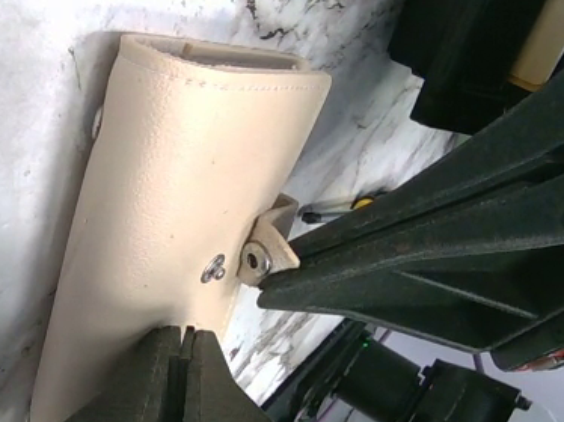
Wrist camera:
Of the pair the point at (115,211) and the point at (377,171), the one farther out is the point at (377,171).
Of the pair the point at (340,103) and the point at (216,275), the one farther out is the point at (340,103).
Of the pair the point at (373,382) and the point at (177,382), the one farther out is the point at (373,382).
